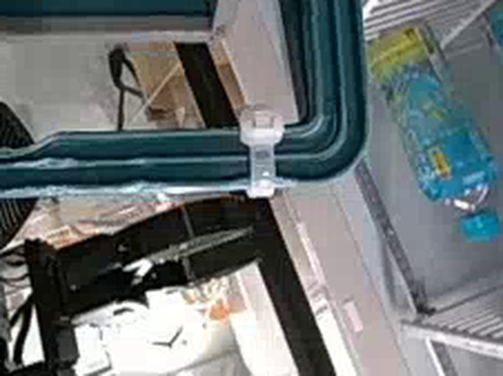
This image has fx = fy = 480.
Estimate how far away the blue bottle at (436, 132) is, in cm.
42.8
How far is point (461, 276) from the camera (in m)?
0.56
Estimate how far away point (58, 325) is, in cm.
35.5
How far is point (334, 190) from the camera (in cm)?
56.9
